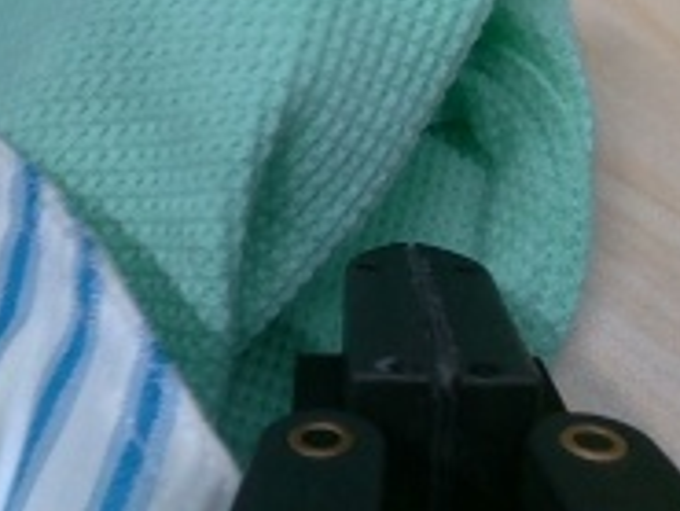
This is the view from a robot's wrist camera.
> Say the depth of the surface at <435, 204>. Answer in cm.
About 10.8 centimetres.
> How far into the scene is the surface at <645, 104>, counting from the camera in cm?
About 13.1 centimetres.
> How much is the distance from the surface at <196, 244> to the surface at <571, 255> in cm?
About 5.7 centimetres.
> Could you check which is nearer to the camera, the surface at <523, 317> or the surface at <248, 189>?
The surface at <248, 189>.
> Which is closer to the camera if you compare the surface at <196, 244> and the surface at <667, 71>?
The surface at <196, 244>.
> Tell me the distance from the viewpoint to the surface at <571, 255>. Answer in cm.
About 11.7 centimetres.
